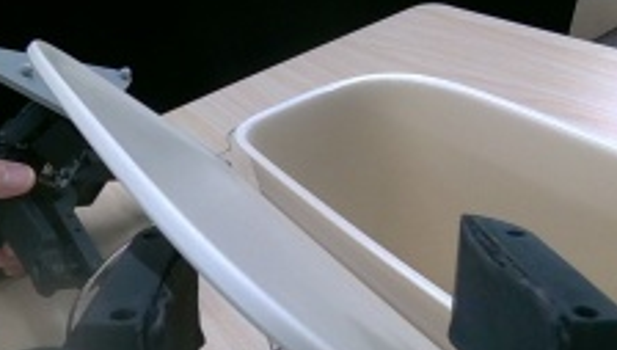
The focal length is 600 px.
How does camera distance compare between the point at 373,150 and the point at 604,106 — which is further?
the point at 604,106

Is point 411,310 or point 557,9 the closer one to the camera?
point 411,310

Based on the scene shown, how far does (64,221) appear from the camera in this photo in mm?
313

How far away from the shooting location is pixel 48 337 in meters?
0.33

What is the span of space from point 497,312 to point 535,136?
0.401ft

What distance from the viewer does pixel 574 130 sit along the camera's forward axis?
18.4cm

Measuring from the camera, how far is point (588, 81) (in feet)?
1.61

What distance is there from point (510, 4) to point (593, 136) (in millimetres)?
1280

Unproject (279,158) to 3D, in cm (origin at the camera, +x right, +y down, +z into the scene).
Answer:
(-1.1, -0.6, 23.0)

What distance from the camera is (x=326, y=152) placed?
0.787ft

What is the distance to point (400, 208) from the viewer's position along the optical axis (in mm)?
252

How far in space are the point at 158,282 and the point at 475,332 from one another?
0.161ft

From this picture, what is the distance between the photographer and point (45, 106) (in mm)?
287

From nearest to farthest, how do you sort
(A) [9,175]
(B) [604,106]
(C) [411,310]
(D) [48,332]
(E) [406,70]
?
(C) [411,310], (A) [9,175], (D) [48,332], (B) [604,106], (E) [406,70]

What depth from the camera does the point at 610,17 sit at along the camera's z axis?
191.7 centimetres

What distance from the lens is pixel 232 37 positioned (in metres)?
1.04

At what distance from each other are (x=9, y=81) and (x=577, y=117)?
375 mm

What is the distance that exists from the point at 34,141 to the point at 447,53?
38.9cm

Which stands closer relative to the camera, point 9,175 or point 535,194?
point 535,194

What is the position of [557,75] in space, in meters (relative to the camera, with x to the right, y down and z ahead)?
(0.201, -0.079, 0.504)

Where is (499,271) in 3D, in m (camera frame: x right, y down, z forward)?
(0.027, 0.014, 0.084)

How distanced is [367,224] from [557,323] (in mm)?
186

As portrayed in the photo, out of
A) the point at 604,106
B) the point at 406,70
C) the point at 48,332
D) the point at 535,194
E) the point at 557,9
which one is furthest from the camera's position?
the point at 557,9
